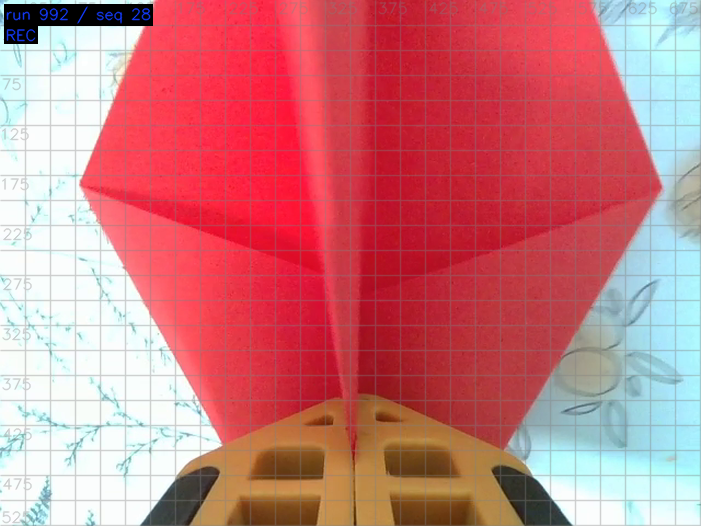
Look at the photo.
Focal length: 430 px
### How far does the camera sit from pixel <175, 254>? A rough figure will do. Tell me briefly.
The depth is 78mm.

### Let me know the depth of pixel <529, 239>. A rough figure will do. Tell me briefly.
That's 79mm.

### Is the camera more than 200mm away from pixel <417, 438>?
No.

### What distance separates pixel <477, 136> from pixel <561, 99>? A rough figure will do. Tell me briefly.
Best guess: 17mm.

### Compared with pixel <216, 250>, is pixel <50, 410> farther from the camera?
Yes.

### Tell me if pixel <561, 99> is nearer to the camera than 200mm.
Yes.

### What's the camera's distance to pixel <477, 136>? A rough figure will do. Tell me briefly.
Roughly 77mm from the viewpoint.

